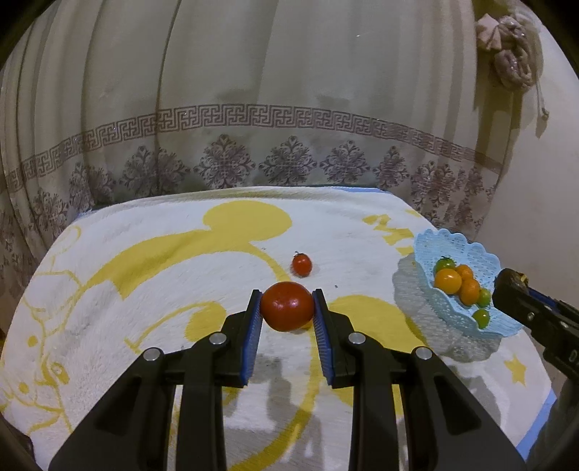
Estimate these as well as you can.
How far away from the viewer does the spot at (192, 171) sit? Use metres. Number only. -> 0.452
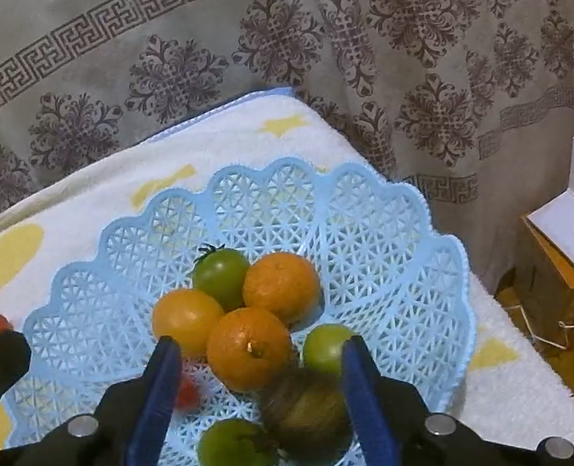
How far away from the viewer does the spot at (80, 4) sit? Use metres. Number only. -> 0.410
